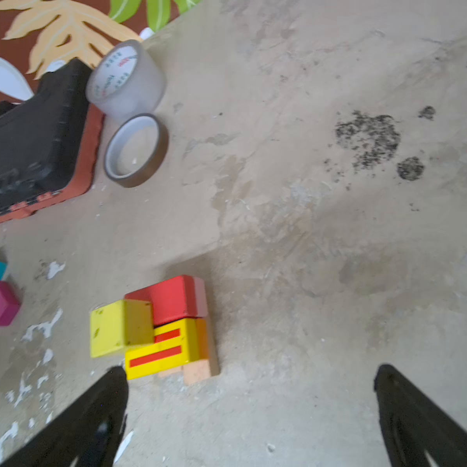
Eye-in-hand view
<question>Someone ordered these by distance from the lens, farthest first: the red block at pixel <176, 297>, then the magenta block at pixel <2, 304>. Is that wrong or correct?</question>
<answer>Wrong</answer>
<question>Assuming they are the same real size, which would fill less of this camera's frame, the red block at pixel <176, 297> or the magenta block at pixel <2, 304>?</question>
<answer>The magenta block</answer>
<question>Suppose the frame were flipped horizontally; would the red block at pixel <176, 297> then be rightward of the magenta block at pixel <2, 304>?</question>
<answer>No</answer>
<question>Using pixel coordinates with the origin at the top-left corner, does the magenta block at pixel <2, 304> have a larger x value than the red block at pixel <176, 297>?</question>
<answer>No</answer>
